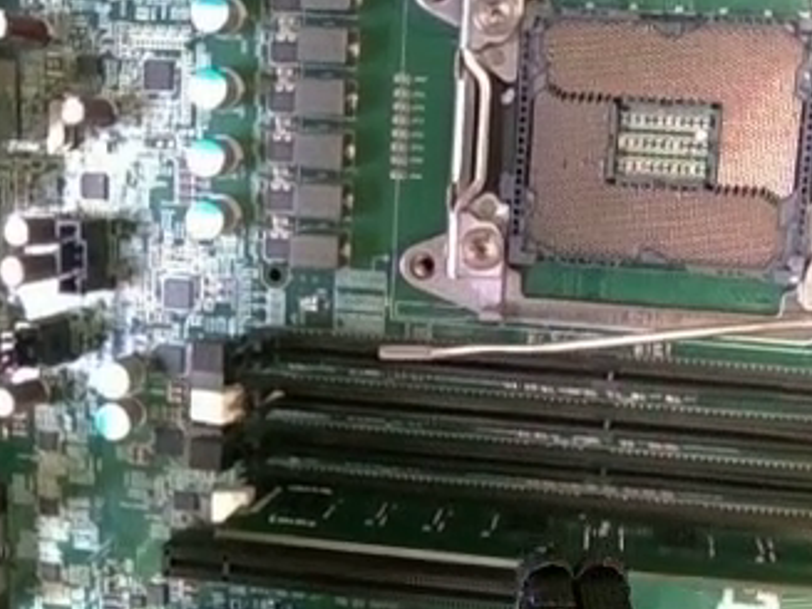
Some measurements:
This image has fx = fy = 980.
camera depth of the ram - 19.5 cm
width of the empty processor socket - 5.7 cm
